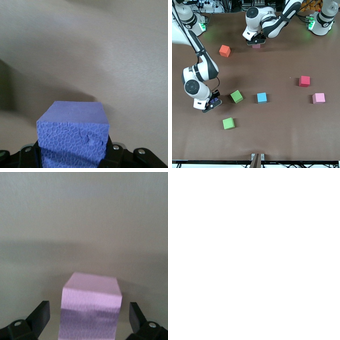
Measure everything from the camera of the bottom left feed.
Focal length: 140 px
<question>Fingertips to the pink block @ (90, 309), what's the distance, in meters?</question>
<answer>0.037</answer>
